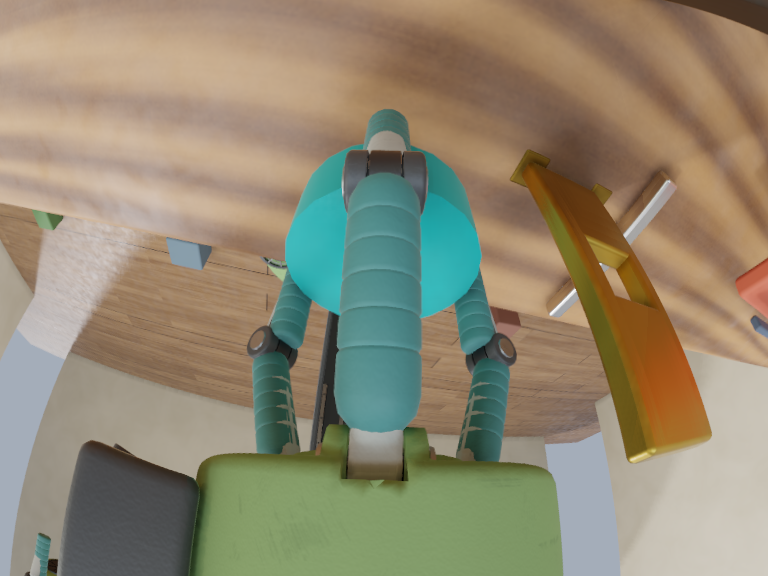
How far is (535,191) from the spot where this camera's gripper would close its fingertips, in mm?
89

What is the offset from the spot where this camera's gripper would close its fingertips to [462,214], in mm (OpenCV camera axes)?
(24, -1, -31)

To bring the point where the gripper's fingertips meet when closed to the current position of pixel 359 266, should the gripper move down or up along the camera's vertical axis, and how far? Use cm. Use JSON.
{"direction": "down", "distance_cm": 1.8}

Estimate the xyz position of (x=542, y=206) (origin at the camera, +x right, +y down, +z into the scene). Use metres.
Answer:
(0.079, -0.041, 0.152)

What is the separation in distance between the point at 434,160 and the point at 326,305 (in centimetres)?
7.1

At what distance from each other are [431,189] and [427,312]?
5.8cm

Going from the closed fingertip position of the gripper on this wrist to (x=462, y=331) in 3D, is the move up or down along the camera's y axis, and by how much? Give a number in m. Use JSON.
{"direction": "down", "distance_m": 0.038}

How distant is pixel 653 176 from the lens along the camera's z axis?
0.165m

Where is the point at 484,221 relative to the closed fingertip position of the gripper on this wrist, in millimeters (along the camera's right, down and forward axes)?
(64, -21, 76)

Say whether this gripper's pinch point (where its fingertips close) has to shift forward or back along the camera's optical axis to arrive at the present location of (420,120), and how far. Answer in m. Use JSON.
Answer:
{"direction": "forward", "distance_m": 0.027}

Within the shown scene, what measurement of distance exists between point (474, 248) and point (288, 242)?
0.207ft

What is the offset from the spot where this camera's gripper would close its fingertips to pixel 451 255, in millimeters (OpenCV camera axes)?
(23, 10, -18)

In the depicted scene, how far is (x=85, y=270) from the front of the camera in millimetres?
1417

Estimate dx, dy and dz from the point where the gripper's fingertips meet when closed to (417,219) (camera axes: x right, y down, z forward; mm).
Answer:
(6, 9, -70)

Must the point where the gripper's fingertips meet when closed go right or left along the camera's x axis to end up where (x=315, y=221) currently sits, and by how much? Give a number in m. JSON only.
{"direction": "left", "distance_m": 0.022}

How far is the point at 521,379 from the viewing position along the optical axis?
2158 millimetres

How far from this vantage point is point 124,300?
161.6 cm

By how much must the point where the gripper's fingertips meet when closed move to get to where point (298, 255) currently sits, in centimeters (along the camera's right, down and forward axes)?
(-3.0, 1.0, -1.6)

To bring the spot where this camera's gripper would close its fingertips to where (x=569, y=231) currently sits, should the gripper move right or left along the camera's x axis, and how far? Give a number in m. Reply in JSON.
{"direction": "right", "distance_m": 0.080}

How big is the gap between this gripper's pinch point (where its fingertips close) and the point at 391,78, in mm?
80
